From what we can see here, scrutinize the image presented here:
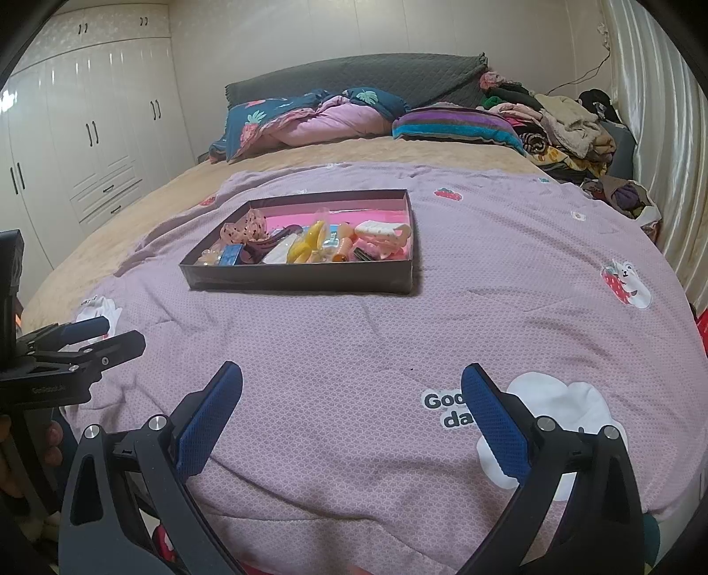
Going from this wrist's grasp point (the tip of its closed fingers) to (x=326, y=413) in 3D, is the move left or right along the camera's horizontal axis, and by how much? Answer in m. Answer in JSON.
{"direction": "left", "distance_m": 0.020}

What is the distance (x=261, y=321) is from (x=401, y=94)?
205.2 cm

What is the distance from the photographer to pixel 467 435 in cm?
15.7

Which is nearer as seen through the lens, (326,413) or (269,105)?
(326,413)

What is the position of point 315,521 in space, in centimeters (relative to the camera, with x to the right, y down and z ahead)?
(-2.4, 15.6, 13.2)

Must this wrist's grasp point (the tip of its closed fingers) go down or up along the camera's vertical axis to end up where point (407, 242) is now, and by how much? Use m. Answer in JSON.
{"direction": "up", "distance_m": 0.093}

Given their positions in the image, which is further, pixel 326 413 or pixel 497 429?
pixel 326 413

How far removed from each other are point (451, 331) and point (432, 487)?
13.6 cm

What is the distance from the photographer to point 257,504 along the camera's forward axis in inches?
5.51

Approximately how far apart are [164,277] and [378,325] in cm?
35.5

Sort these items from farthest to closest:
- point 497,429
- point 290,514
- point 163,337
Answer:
1. point 163,337
2. point 290,514
3. point 497,429

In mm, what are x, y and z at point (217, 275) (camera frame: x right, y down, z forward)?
(-169, -19, 313)

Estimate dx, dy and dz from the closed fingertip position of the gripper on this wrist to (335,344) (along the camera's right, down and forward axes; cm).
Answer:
(-1.5, 1.2, 11.0)

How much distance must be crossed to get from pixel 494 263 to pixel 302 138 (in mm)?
1256

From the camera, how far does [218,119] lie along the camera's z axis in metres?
2.090

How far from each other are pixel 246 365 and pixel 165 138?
116.17 inches

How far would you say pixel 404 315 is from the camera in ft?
0.839

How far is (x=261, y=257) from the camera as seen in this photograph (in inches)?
13.16

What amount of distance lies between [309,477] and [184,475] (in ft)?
0.401

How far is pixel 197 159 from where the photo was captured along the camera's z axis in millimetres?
2402

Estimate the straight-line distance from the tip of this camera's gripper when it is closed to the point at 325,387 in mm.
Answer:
88

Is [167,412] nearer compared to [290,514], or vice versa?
[290,514]

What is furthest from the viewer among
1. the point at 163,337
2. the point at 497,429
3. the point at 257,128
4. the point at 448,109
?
the point at 257,128

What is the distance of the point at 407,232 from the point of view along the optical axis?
30.7 cm

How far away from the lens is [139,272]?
1.305 feet

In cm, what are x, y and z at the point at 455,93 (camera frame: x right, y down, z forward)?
(76.7, -145.7, 151.7)

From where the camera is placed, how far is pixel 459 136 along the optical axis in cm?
101.1
